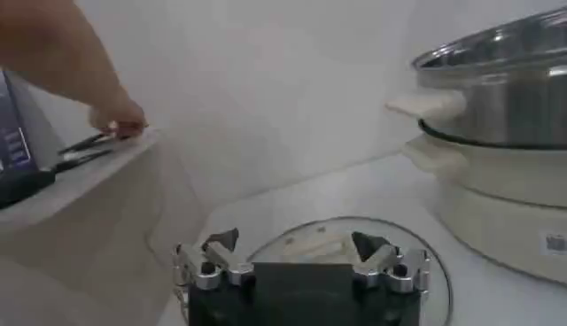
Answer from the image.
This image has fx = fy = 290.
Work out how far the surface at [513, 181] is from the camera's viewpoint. 26.1 cm
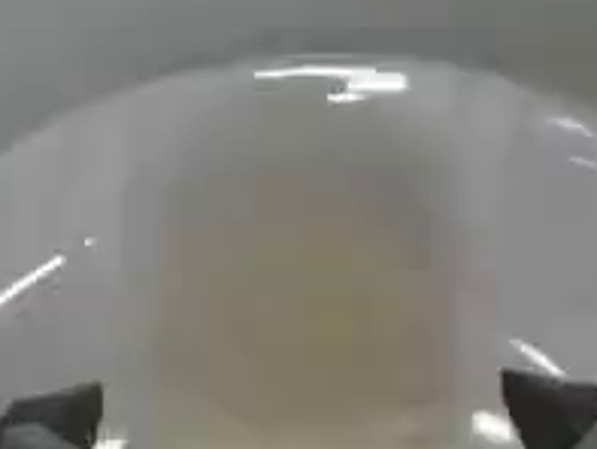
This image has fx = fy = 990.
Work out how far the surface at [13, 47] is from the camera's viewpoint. 25.9 cm
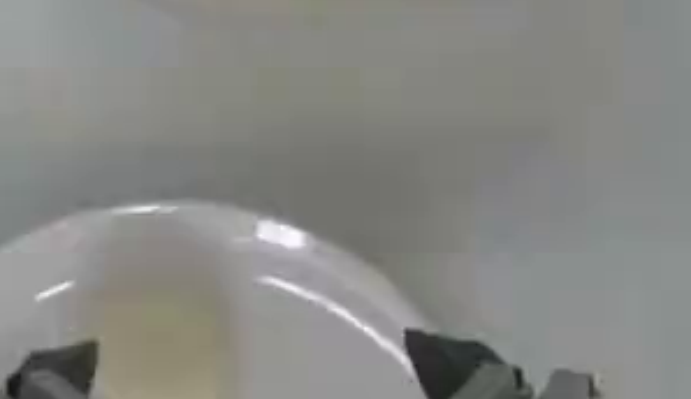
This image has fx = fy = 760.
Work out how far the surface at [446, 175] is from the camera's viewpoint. 41.5 cm
